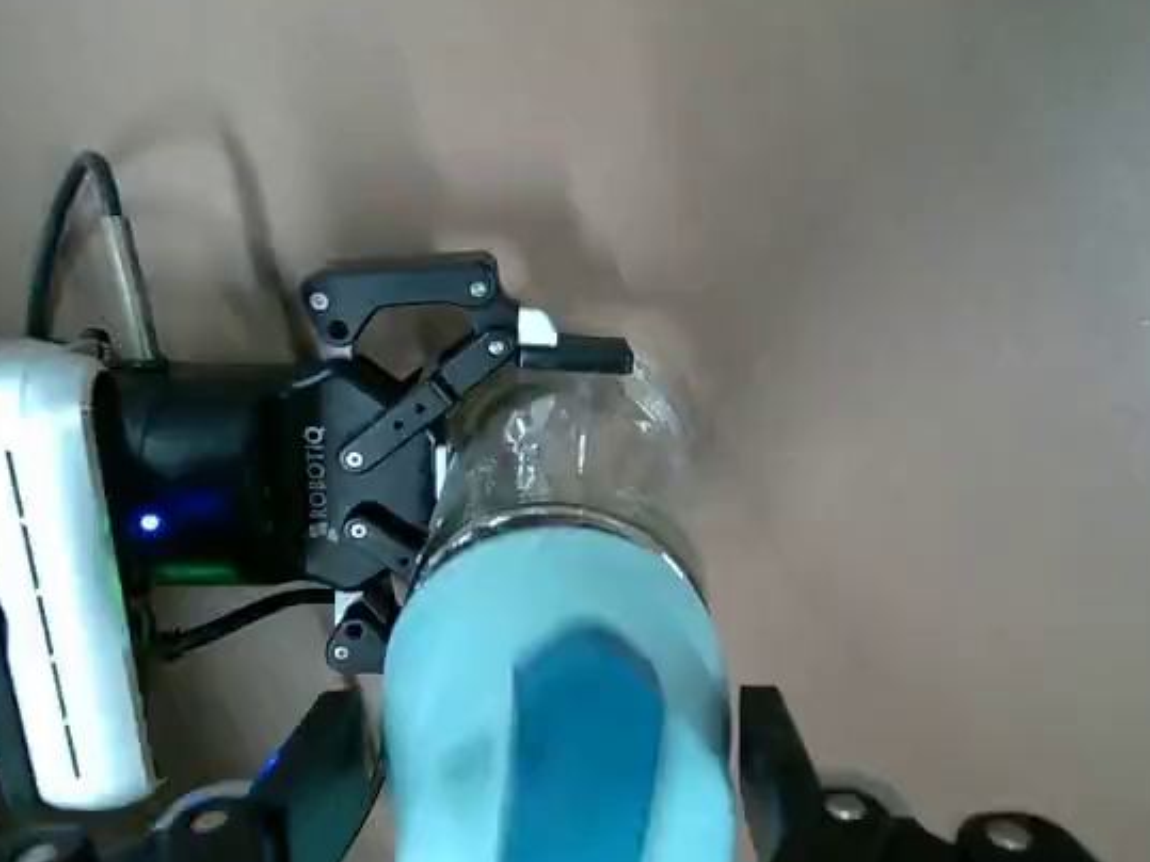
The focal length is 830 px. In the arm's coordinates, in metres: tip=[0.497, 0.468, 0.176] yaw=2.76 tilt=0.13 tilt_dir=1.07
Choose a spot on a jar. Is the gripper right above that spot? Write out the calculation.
Jar: at (568, 451)
Where the gripper would land: (557, 711)
Gap right in the picture ≈ 0.000 m
Gap up in the picture ≈ 0.037 m
Picture right, in the arm's axes = (cos(yaw), sin(yaw)) = (cos(2.76), sin(2.76)) = (-0.928, 0.372)
Picture up, in the arm's axes = (-sin(yaw), cos(yaw)) = (-0.372, -0.928)
Move = gap right × picture right + gap up × picture up = 0.000 × (-0.928, 0.372) + 0.037 × (-0.372, -0.928) = (-0.014, -0.034) m
New position = tip + move = (0.497, 0.468) + (-0.014, -0.034) = (0.483, 0.434) m
Distance to move = √((-0.014)² + (-0.034)²) = 0.037 m
Lined up (within 0.02 m)? 0.037 ≥ 0.02, so no
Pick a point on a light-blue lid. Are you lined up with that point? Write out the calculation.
Light-blue lid: at (555, 739)
Where the gripper would land: (557, 711)
Gap right in the picture ≈ 0.004 m
Gap up in the picture ≈ 0.023 m, after correcting for the viewing angle (in raw pixels, the point is below the landing spot)
Picture right, in the arm's axes = (cos(yaw), sin(yaw)) = (cos(2.76), sin(2.76)) = (-0.928, 0.372)
Picture up, in the arm's axes = (-sin(yaw), cos(yaw)) = (-0.372, -0.928)
Move = gap right × picture right + gap up × picture up = 0.004 × (-0.928, 0.372) + 0.023 × (-0.372, -0.928) = (-0.012, -0.020) m
New position = tip + move = (0.497, 0.468) + (-0.012, -0.020) = (0.485, 0.448) m
Distance to move = √((-0.012)² + (-0.020)²) = 0.023 m
Lined up (within 0.02 m)? 0.023 ≥ 0.02, so no
